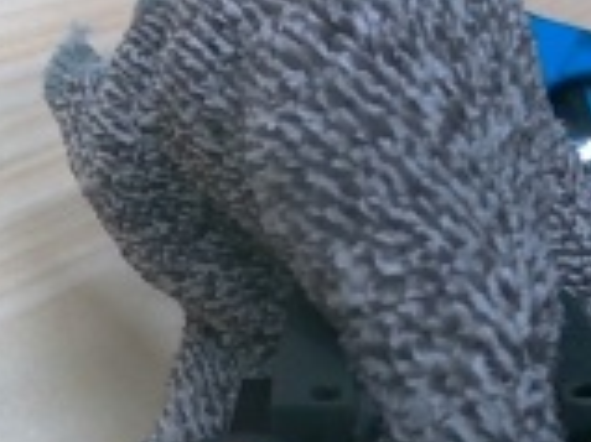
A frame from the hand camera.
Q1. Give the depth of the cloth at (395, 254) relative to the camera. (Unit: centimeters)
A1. 8.0

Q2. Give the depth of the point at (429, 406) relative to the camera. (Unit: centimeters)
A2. 7.3

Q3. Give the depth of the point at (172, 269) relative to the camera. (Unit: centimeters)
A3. 11.1

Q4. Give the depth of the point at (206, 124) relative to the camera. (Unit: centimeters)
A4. 9.5

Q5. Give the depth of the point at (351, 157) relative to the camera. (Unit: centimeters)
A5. 8.3

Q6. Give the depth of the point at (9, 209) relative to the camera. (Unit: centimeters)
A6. 16.1

